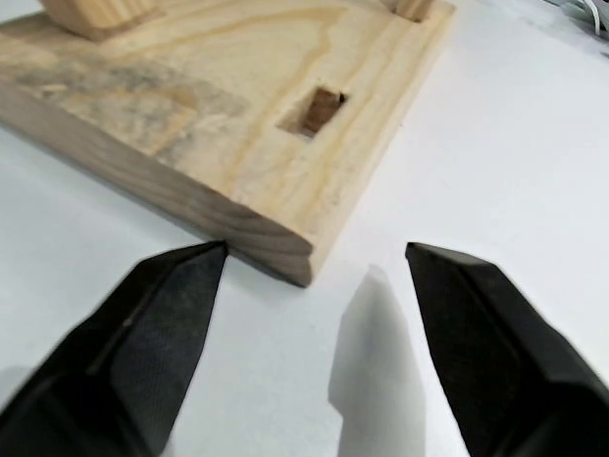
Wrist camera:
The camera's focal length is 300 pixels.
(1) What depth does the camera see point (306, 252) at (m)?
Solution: 0.085 m
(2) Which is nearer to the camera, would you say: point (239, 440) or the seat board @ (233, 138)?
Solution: point (239, 440)
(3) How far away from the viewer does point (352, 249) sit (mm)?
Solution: 112 mm
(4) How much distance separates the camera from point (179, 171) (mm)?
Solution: 87 mm
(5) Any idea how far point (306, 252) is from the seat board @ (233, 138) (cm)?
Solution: 4.5 cm
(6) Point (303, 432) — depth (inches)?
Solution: 3.1 in
